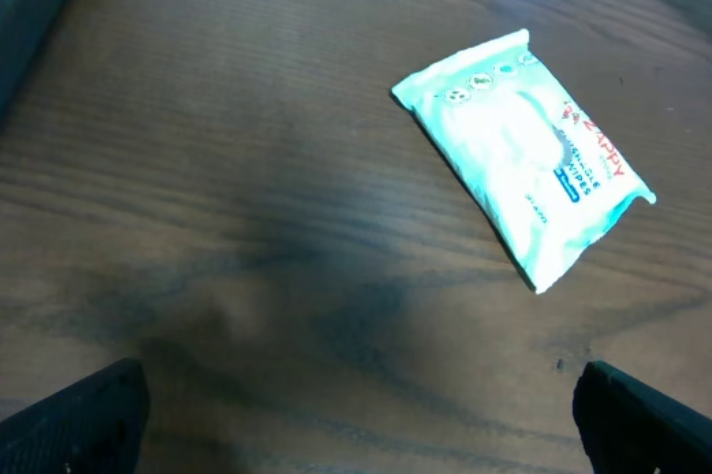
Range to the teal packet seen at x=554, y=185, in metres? Around 0.203 metres.
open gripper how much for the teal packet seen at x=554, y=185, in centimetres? I'd put it at 6.4 centimetres.
